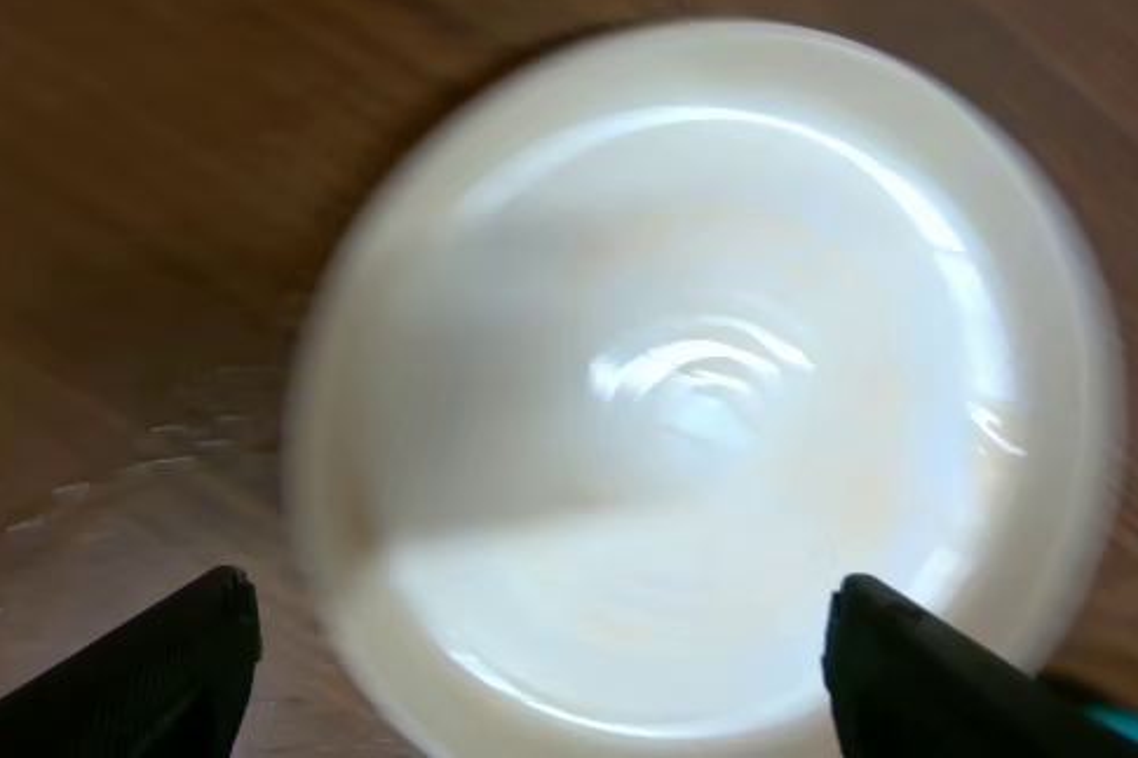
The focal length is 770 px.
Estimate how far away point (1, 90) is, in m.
0.168
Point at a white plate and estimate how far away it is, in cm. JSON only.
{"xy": [709, 362], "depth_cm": 19.3}
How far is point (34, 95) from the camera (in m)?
0.169
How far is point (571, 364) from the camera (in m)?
0.189
